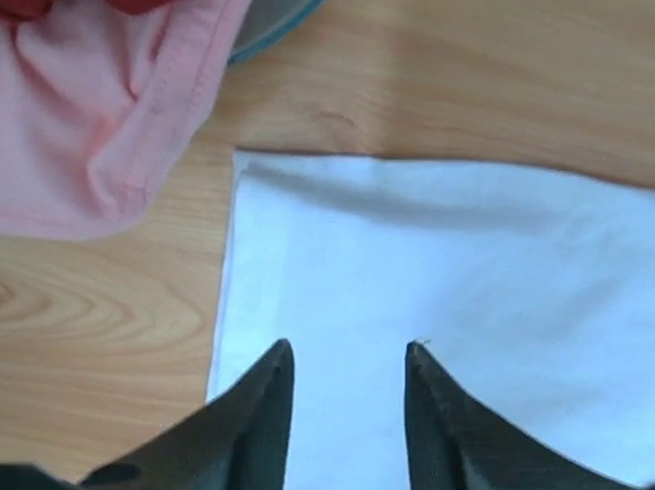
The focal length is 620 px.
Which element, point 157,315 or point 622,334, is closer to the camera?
point 622,334

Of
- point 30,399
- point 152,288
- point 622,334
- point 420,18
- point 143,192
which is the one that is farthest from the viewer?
point 30,399

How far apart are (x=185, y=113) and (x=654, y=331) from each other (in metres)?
0.20

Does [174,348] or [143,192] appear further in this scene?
[174,348]

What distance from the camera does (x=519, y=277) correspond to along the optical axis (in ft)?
0.78

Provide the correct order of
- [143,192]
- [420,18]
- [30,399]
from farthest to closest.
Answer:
[30,399]
[420,18]
[143,192]

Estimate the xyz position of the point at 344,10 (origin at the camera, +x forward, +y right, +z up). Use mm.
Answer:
(221, 6, 83)

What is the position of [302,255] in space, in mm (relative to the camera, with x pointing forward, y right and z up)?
(247, -10, -4)

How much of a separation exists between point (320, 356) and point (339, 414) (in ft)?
0.10

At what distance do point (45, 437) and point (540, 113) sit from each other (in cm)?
26.0

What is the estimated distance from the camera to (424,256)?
0.792 ft

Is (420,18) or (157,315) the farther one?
(157,315)

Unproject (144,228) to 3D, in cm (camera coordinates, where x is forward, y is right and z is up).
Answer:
(25.3, -7.4, 0.7)

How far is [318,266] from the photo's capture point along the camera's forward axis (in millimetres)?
248

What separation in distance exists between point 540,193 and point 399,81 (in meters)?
0.07

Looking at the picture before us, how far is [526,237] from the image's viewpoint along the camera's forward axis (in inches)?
9.23

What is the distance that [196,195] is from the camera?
0.25m

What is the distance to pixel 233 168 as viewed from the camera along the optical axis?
0.793 feet

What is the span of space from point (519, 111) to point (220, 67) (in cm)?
12.1

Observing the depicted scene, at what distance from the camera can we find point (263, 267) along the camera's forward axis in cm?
25.1

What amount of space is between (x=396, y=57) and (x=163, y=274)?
0.415 feet

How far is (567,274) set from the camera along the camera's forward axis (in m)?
0.24

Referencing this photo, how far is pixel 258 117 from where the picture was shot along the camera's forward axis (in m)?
0.23
